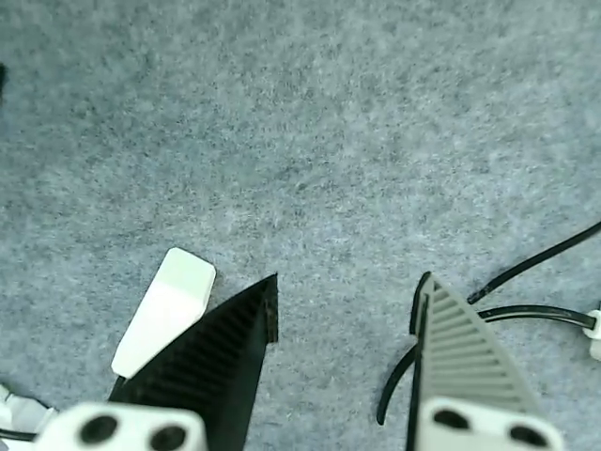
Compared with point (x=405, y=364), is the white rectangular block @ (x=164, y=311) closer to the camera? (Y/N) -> Y
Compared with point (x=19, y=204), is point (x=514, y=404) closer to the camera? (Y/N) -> Y
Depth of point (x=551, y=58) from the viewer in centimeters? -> It's about 13.5 cm away.
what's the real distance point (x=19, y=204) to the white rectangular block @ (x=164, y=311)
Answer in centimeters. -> Close to 6.8 cm.
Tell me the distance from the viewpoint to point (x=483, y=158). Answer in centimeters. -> Point (x=483, y=158) sits about 14.9 cm away.
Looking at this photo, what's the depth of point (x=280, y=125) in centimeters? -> Close to 14.3 cm.
